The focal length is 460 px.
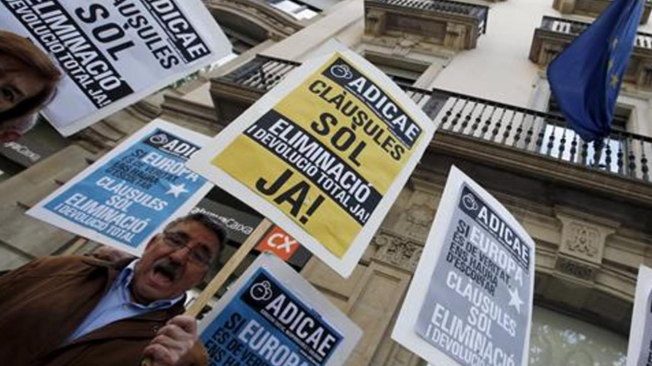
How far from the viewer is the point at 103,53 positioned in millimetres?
3753

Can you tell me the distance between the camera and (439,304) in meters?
3.31

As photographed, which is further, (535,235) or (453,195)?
(535,235)

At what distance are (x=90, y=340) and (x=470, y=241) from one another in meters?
2.90

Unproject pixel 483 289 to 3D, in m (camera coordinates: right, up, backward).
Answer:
(1.28, -0.87, -3.73)

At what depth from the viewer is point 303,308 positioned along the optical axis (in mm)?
3567

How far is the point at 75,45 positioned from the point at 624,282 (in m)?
6.93

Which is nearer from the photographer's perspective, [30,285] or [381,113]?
[30,285]

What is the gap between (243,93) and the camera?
844 cm

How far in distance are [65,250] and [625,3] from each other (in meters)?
8.99

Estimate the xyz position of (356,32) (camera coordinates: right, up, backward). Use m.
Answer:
(0.86, 4.25, -13.02)

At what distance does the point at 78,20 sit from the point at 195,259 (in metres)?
2.32

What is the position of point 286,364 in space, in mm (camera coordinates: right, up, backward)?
(-299, -1369, -3475)

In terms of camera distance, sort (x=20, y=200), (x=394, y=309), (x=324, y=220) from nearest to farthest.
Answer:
(x=324, y=220)
(x=394, y=309)
(x=20, y=200)

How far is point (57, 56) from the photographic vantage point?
3583 mm

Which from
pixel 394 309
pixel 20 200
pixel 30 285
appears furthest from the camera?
pixel 20 200

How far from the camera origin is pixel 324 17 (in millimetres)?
14208

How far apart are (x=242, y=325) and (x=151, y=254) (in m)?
1.05

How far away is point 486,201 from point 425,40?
882cm

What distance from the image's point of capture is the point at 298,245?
6536 mm

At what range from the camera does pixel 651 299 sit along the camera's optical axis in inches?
159

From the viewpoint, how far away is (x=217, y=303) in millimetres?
3459

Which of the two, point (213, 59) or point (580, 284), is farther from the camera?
point (580, 284)
